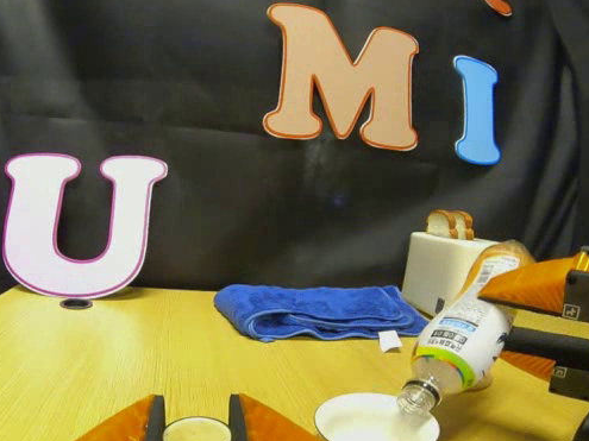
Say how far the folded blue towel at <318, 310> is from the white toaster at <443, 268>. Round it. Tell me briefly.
My estimate is 25 centimeters.
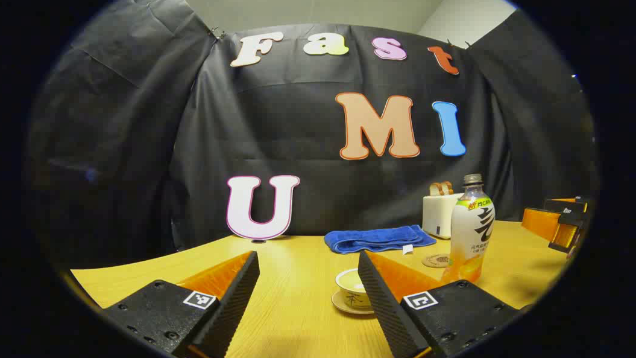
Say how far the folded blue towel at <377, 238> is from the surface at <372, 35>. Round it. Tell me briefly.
My estimate is 117 centimeters.
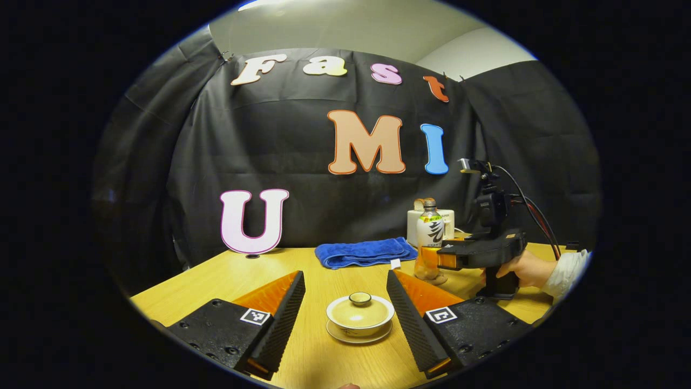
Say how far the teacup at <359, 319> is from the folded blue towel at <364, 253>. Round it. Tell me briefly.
My estimate is 39 centimeters.
